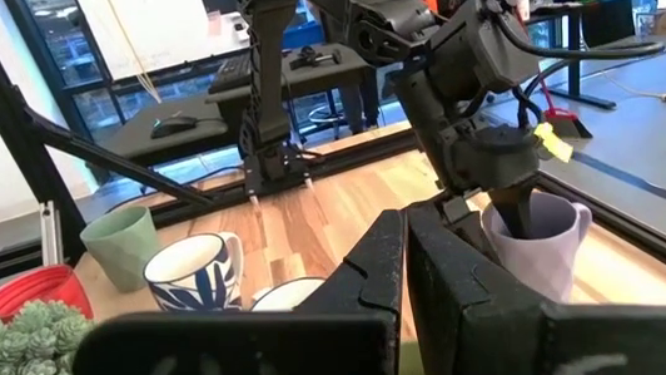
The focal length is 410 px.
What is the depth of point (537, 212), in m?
0.42
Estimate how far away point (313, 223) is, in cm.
65.4
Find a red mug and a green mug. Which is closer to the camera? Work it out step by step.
Red mug: at (48, 285), depth ~ 46.5 cm
Green mug: at (120, 236), depth ~ 54.2 cm
Compare the depths: 46.5 < 54.2
Answer: red mug
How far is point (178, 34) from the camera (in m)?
3.03
